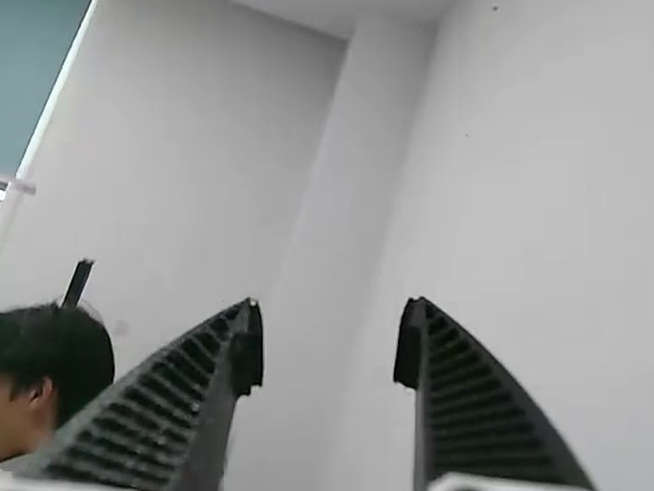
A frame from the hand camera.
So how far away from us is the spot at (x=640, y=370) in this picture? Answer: Approx. 0.85 metres
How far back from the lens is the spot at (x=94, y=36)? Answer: Approx. 2.70 metres
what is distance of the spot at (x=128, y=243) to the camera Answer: Approx. 2.46 metres
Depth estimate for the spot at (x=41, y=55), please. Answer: Approx. 2.66 metres
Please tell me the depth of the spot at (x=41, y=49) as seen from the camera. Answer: Approx. 2.66 metres
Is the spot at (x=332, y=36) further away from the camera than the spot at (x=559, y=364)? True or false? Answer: True
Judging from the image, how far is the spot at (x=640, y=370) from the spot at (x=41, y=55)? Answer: Approx. 2.71 metres
